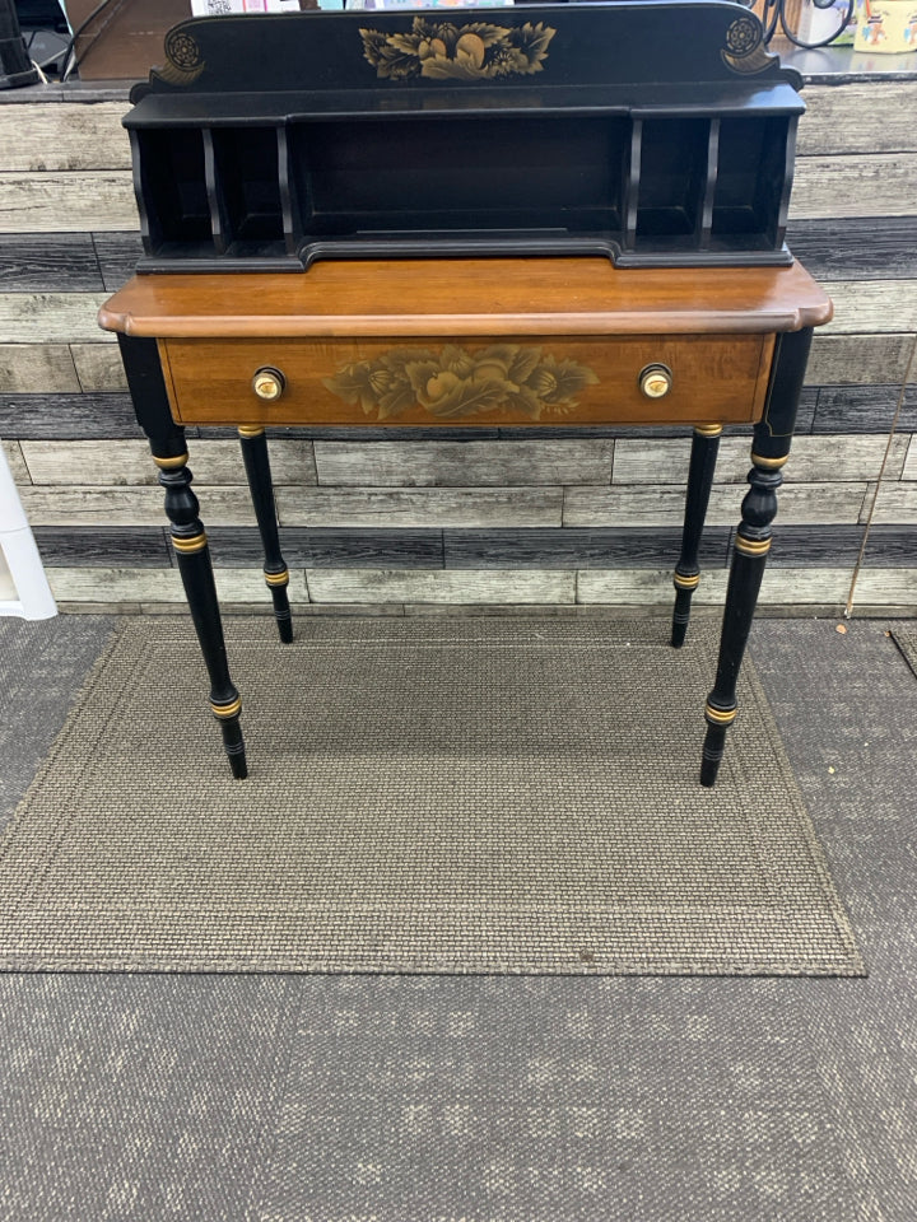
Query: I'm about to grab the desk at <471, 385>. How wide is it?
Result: About 0.76 m.
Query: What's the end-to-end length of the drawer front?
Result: About 0.67 m.
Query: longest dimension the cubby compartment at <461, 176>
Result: About 0.41 m.
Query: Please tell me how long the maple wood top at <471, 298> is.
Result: About 0.81 m.
